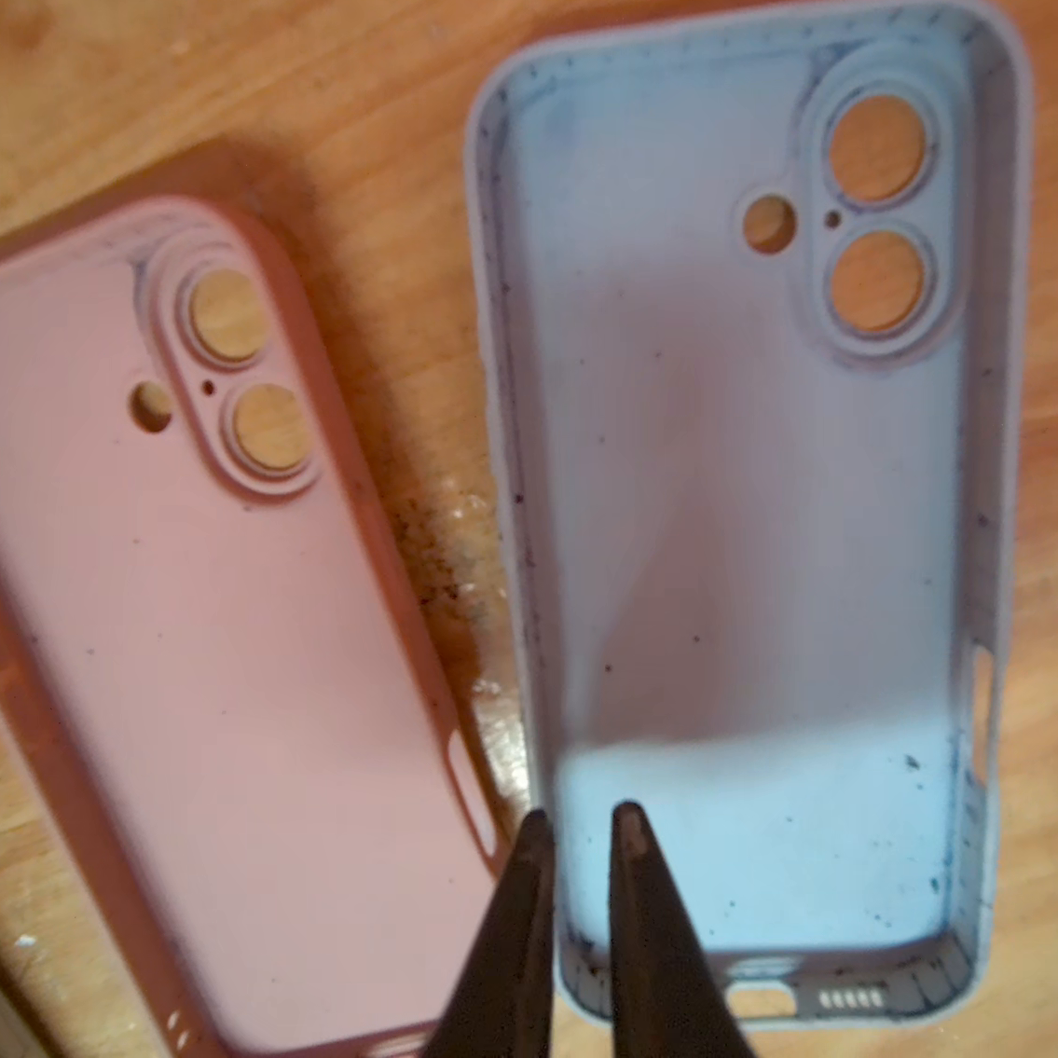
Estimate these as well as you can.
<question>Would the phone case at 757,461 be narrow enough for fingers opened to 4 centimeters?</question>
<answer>no</answer>
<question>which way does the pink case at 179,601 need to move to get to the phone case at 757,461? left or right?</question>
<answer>right</answer>
